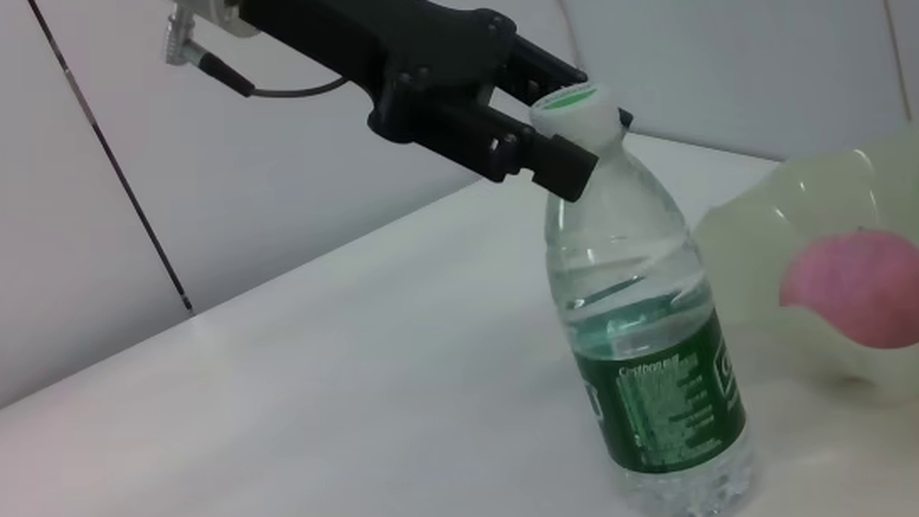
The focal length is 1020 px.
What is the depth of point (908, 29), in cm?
58.1
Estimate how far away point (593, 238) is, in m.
0.377
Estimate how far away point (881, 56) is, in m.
0.610
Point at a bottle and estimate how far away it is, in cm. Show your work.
Position in the image: (630, 288)
Opposite edges: (565, 328), (706, 281)
Size in pixels = sqrt((706 - 565)^2 + (328 - 281)^2) = 149 px
True size ≈ 5.7 cm
Distance from the camera = focal length * true size / size in pixels = 1020 * 5.7 / 149 = 39.0 cm
